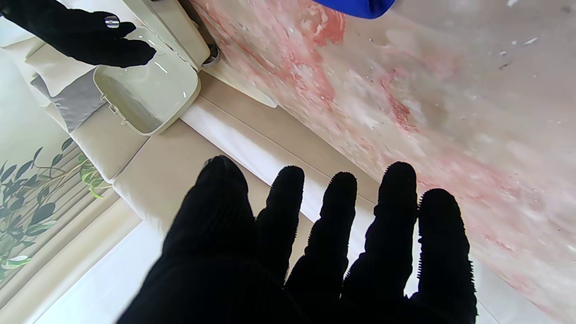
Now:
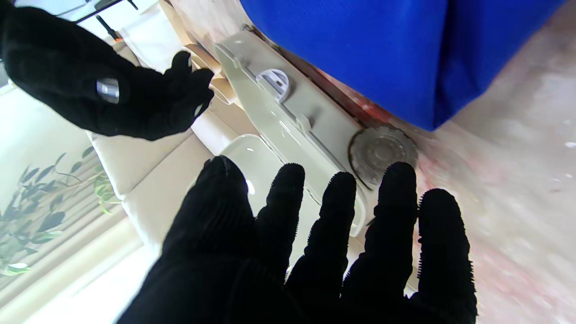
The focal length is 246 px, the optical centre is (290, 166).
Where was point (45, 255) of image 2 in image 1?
[43, 245]
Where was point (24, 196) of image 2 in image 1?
[7, 193]
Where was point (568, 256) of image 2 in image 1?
[525, 142]
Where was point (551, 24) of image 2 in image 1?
out of view
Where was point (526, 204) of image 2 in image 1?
[481, 96]
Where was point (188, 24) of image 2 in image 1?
out of view
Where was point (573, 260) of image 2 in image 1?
[530, 145]
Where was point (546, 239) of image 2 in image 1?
[504, 129]
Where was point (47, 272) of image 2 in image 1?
[49, 261]
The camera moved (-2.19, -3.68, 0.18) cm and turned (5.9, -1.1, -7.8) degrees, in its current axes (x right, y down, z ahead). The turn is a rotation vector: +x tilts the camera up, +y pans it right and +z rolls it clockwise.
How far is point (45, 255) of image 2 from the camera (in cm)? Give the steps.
Same point in image 1: (43, 245)
Lens distortion: too large to triangulate
Depth ≈ 51.8 cm
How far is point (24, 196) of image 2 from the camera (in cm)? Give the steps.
Same point in image 1: (7, 193)
Lens distortion: too large to triangulate
Depth ≈ 57.7 cm
